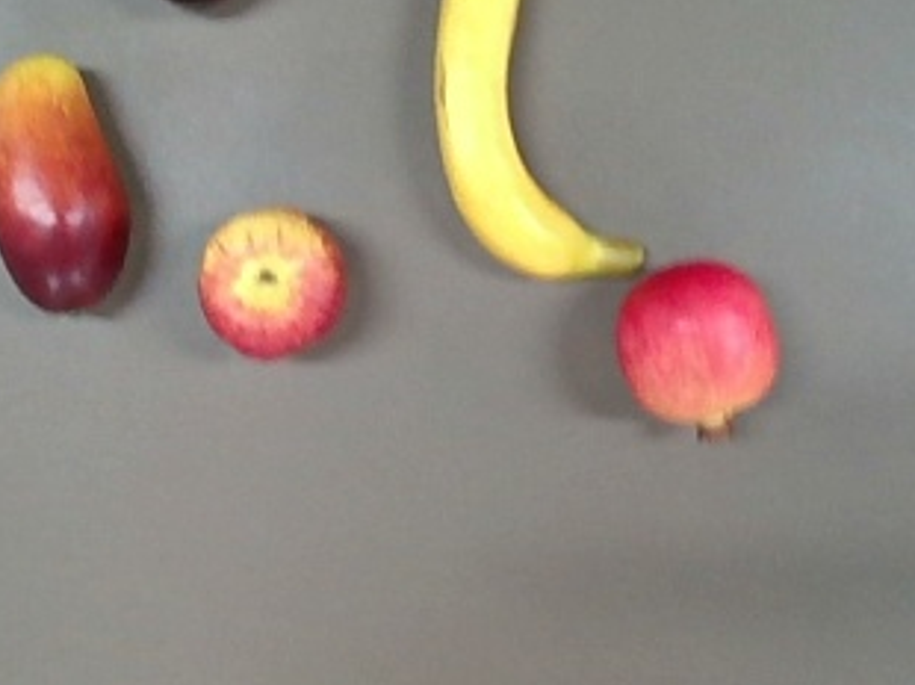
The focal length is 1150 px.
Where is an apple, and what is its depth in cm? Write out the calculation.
Location: (273, 284)
Edge pixels: (199, 283), (346, 283)
Size in pixels = 346 - 199 = 147 px
Real size ≈ 6.8 cm
Distance from the camera = focal length * real size / size in pixels = 1150 * 6.8 / 147 = 53.2 cm
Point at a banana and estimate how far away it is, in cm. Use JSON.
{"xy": [482, 95], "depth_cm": 53.7}
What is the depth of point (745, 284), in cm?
53.0
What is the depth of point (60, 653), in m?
0.63
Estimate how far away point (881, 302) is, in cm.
58.4
